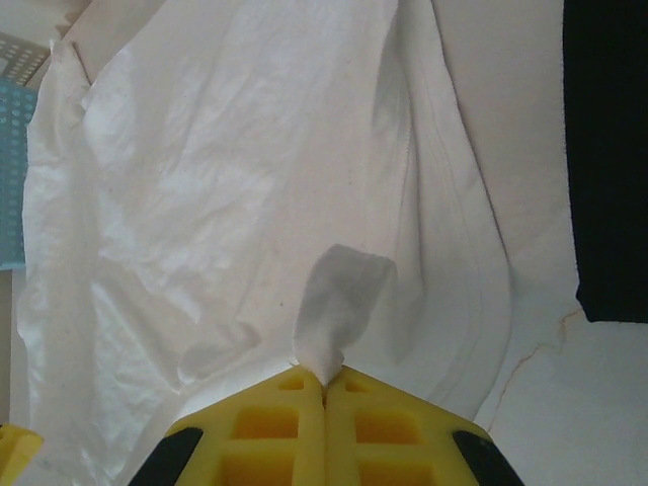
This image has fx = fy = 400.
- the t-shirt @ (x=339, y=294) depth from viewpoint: 9.9 centimeters
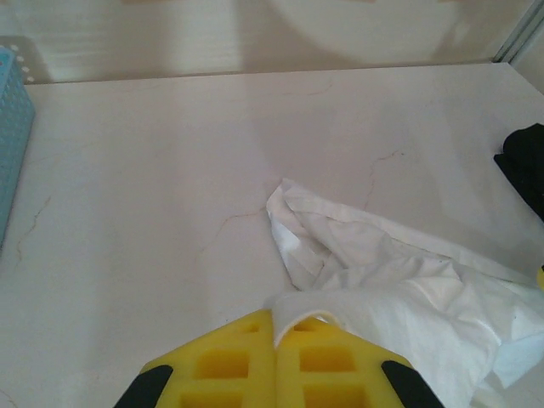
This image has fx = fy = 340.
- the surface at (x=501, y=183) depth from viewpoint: 50.9 centimeters
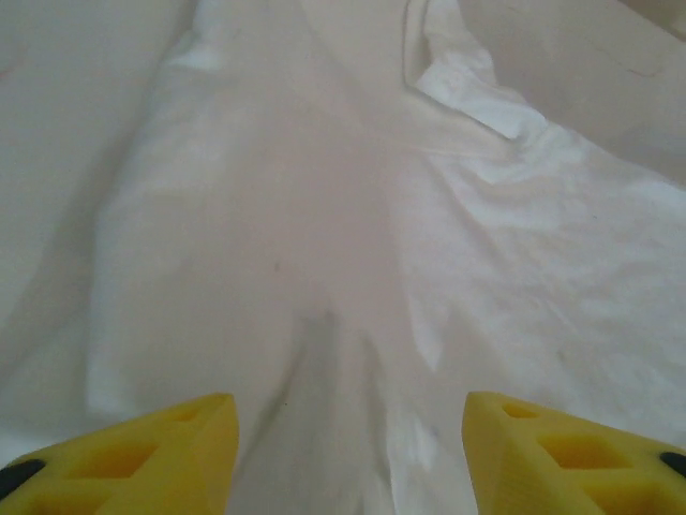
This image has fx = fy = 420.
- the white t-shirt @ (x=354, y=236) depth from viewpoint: 19.6 centimeters
